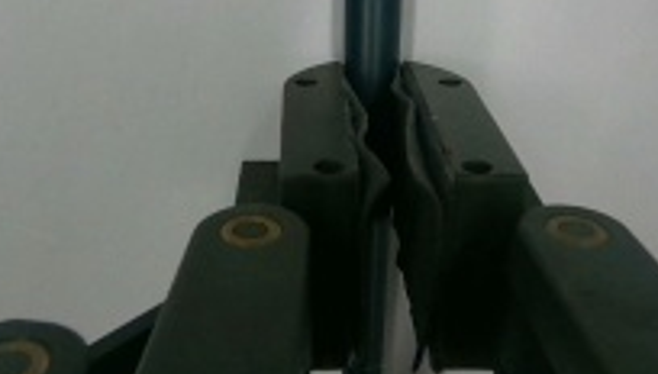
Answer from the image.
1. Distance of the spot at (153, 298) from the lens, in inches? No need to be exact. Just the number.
5
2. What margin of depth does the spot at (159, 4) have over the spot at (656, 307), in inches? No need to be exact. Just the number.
2
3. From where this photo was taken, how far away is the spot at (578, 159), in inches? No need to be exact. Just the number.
4
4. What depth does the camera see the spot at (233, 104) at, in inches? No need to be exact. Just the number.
4
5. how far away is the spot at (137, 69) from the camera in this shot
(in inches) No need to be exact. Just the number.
4
